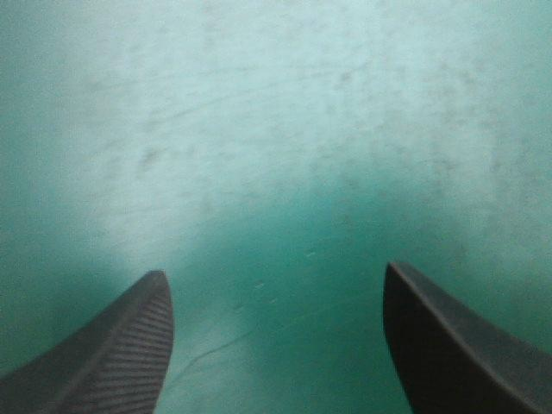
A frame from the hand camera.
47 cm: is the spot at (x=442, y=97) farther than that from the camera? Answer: No
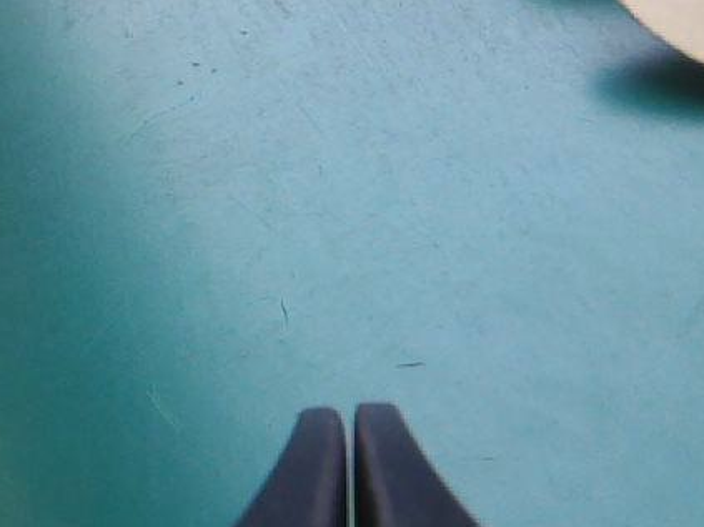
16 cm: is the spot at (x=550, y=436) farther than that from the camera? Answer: Yes
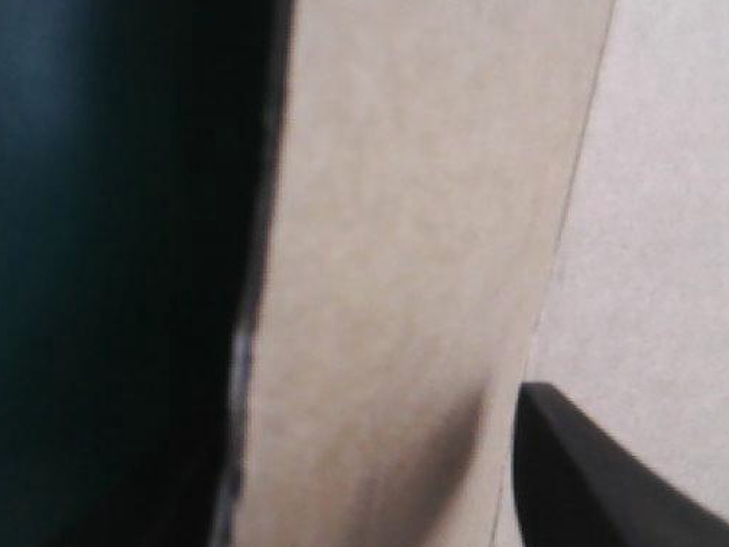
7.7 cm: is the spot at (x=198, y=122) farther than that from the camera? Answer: Yes
